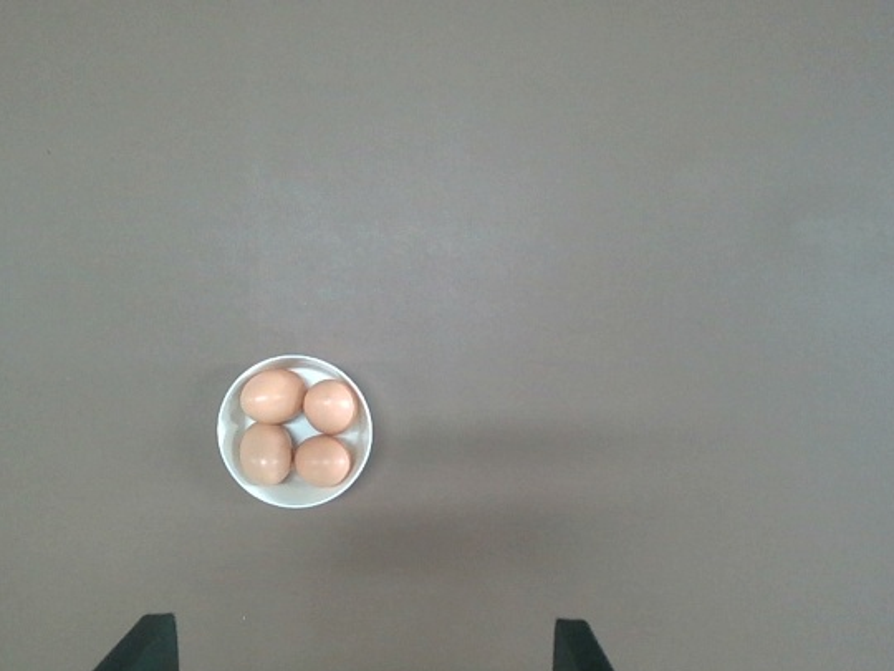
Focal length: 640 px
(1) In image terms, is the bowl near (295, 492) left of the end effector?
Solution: Yes.
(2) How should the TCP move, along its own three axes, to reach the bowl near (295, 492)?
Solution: The fingertips will meet the bowl near (295, 492) after a gripper-frame move of 8.1 cm left, 5.4 cm down and 34.2 cm forward.
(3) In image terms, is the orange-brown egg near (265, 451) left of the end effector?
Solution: Yes.
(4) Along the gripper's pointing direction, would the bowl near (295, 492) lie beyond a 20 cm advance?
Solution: Yes.
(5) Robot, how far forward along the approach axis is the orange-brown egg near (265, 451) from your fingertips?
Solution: In the gripper's forward direction, the gap from the tips to the orange-brown egg near (265, 451) measures 33.0 cm.
